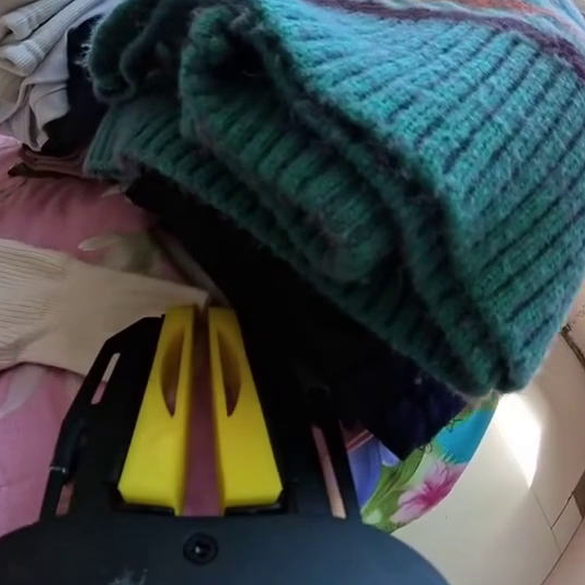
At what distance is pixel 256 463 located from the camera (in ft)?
0.207

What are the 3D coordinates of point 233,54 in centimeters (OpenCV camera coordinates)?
(-1.4, -7.7, 8.2)

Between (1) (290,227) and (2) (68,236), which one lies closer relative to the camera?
(1) (290,227)

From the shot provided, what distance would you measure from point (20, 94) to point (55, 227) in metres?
0.154

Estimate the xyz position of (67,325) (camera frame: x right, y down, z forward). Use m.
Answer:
(-0.161, 0.023, 0.180)

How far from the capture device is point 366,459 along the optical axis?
0.178m

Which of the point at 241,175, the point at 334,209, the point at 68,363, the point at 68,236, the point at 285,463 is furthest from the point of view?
the point at 68,236

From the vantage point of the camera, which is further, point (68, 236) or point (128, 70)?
point (68, 236)

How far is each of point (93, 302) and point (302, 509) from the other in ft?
0.680

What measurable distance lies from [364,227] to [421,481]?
0.231 meters

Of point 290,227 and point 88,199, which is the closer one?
point 290,227

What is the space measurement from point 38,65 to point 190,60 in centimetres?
23.6

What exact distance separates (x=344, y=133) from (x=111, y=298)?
0.193m

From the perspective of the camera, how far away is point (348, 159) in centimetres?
8.3

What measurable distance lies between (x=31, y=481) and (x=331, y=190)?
0.225 metres

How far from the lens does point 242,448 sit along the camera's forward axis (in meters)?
0.066

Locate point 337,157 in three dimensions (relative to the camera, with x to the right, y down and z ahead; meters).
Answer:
(0.015, -0.039, 0.086)

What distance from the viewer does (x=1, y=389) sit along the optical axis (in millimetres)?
148

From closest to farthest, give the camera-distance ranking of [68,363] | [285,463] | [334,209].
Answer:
[285,463] → [334,209] → [68,363]

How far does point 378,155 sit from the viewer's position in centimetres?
7.9

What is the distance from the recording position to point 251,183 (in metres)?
0.109

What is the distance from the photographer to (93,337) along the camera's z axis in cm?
17.8

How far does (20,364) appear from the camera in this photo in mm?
163
